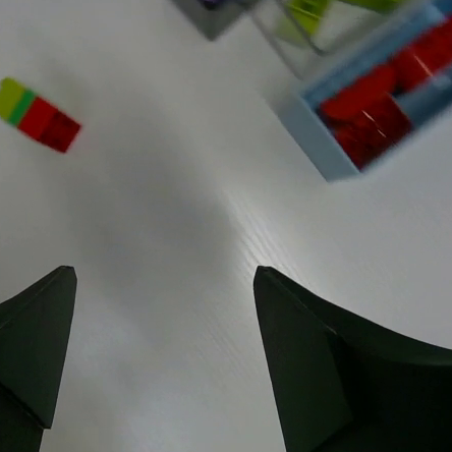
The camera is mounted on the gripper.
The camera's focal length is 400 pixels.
Would turning the camera to the left make the red lego at [439, 47] drift toward the edge of the frame?
yes
In the camera view, does sliding the green brick at [26, 100] away from the red lego at [439, 47] mean moving it left or right?
left
